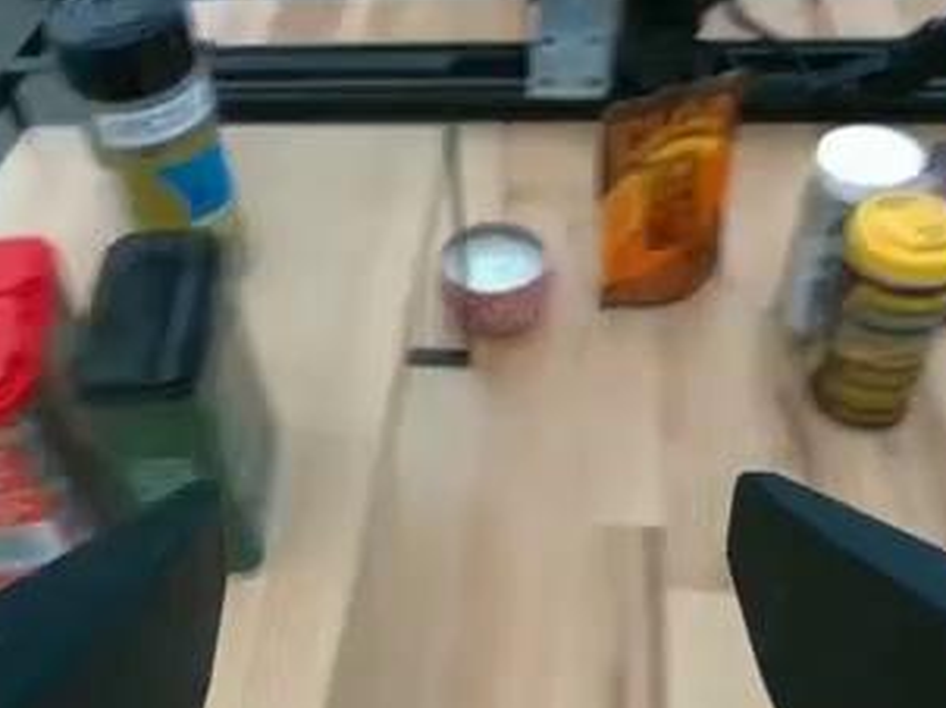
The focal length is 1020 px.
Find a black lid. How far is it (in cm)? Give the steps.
Location: (145, 352)
Opposite edges: (91, 306), (211, 330)
Size in the image = sqrt((211 - 91)^2 + (330 - 306)^2) = 122 px
Real size ≈ 3.1 cm
Depth = focal length * real size / size in the image = 1020 * 3.1 / 122 = 25.9 cm
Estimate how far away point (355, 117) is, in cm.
71.1
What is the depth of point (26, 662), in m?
0.065
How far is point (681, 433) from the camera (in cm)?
49.3
